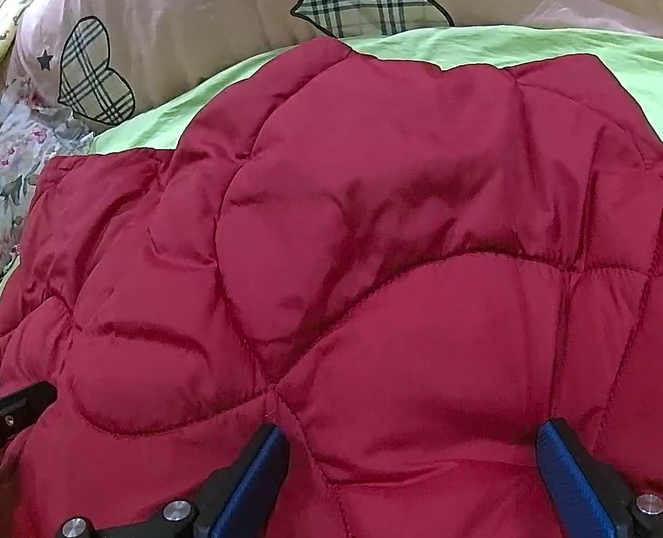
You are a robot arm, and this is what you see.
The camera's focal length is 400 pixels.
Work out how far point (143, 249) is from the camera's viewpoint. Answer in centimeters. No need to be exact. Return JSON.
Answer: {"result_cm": 16}
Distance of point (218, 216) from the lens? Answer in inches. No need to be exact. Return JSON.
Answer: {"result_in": 6}
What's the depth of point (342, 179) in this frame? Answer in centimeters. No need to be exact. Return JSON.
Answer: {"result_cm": 13}
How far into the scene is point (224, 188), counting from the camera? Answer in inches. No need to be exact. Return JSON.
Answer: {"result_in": 6}
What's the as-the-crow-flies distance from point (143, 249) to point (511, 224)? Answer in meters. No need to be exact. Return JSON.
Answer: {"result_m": 0.15}
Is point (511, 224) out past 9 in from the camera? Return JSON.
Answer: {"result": false}
